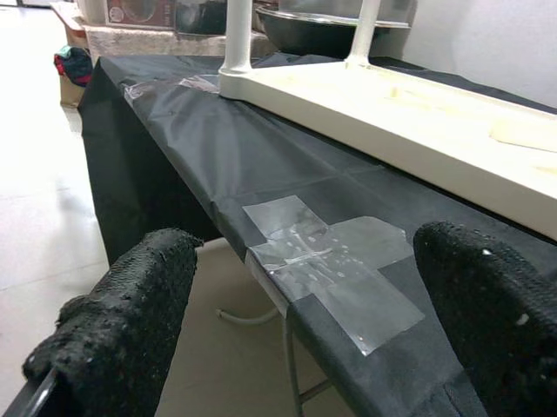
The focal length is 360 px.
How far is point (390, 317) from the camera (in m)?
0.219
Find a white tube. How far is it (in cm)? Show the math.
Pixel: (237, 64)
Endpoints: (226, 37), (250, 37)
Apparent size = 250 − 226 = 24 px
Real size ≈ 3.6 cm
Depth = focal length × real size / apparent size = 360 × 3.6 / 24 = 54.0 cm
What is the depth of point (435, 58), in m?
1.028
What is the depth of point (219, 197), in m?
0.316
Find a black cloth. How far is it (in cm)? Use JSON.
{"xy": [238, 155], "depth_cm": 39.3}
